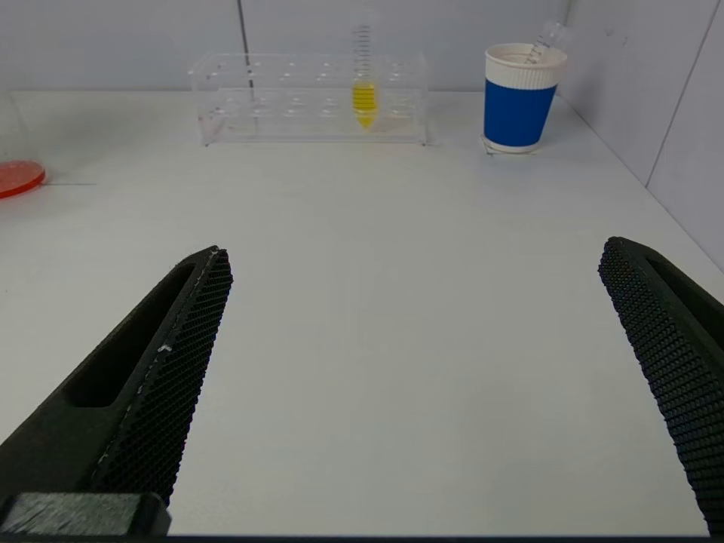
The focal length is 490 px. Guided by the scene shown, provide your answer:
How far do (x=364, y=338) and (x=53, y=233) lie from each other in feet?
0.89

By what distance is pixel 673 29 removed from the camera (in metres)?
0.40

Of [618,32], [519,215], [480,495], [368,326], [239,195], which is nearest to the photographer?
[480,495]

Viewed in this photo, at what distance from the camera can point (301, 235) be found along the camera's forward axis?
1.269ft

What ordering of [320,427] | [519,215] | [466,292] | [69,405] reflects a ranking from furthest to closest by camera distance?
[519,215] > [466,292] > [320,427] > [69,405]

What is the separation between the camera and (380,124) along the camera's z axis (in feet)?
1.71

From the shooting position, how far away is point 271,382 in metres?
0.27

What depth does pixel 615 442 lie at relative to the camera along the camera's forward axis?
238 millimetres

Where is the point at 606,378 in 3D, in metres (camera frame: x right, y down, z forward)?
(0.138, 0.060, 0.270)

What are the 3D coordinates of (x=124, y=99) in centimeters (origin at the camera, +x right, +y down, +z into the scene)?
(-30.4, -22.1, 64.0)

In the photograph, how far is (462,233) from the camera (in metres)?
0.39

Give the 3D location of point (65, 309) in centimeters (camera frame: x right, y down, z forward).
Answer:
(-19.2, 2.5, 32.2)

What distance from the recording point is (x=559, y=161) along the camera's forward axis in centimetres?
48.9

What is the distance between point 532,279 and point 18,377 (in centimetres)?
32.3

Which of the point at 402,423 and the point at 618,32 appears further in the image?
the point at 618,32

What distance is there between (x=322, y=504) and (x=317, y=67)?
0.57 m

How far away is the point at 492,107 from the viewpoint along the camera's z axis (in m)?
0.48

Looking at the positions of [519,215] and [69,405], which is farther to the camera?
[519,215]

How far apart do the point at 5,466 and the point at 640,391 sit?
283 mm

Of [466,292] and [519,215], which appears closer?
[466,292]

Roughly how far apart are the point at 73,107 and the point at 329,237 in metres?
0.44

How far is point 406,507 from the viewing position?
8.48 inches

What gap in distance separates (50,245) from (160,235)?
0.262 feet
